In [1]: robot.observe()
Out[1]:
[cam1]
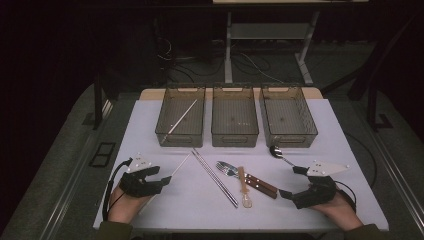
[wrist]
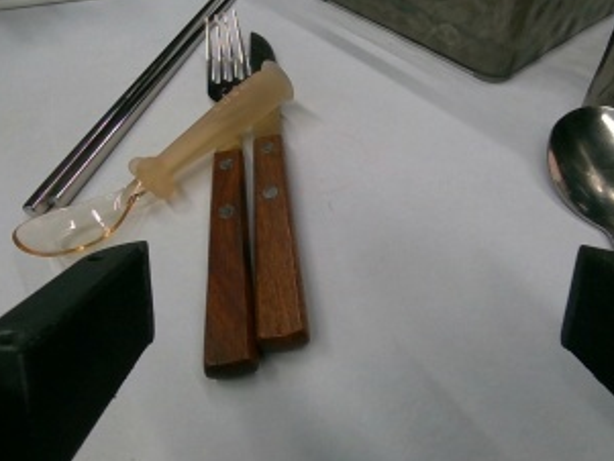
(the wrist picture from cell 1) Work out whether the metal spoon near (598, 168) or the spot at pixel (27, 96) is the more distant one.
The spot at pixel (27, 96)
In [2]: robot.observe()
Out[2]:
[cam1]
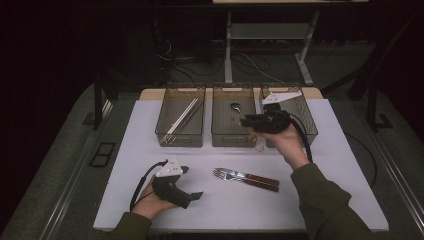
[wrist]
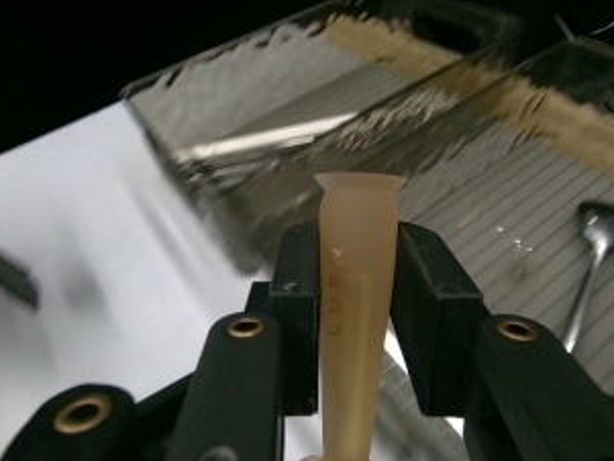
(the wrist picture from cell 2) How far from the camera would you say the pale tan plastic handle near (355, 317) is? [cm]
8.7 centimeters
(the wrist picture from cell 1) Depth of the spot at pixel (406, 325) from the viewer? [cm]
14.2 centimeters
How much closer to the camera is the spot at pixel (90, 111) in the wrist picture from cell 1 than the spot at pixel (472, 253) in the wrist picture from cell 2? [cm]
3.9 centimeters
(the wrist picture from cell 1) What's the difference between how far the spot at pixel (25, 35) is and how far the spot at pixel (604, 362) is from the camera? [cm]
22.1 centimeters
